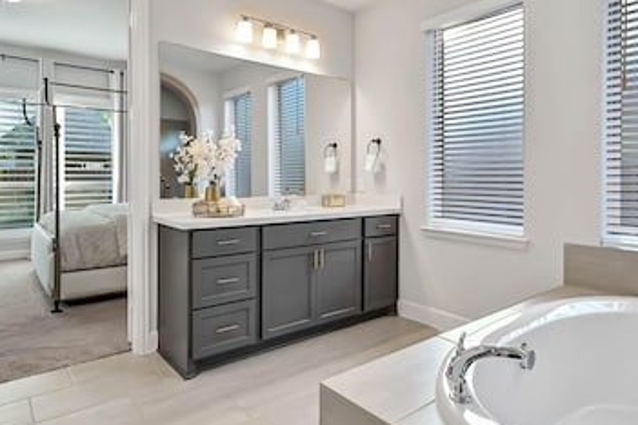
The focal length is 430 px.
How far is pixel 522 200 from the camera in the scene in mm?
2572

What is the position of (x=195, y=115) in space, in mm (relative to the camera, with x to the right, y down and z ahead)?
(-803, -652, 2847)

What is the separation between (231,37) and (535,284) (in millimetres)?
2490

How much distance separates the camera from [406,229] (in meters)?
3.26

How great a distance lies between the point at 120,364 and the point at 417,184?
2203 millimetres

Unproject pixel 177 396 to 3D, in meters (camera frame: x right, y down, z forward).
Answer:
(-0.68, 0.88, 2.20)

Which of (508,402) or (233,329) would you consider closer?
(508,402)

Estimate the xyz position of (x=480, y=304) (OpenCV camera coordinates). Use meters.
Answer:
(1.05, 0.58, 2.78)

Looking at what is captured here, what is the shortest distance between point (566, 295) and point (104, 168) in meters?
4.57

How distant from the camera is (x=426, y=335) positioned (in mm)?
2931

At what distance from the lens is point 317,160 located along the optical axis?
3475 mm

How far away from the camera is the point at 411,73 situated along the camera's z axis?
10.2 feet

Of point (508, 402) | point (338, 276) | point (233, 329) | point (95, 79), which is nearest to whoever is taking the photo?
point (508, 402)

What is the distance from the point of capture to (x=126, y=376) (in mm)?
2409

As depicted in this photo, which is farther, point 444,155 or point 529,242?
point 444,155

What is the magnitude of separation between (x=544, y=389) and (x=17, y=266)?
528cm

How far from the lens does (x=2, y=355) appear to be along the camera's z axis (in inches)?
105

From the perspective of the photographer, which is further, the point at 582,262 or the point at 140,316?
the point at 140,316

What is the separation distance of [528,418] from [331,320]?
1.55 metres

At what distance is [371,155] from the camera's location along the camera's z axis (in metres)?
3.42

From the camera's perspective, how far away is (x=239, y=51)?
2952 millimetres

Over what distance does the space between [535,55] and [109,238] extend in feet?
11.0

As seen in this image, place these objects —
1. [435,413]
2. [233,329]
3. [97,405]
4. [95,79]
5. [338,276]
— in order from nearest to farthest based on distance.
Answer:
[435,413] < [97,405] < [233,329] < [338,276] < [95,79]
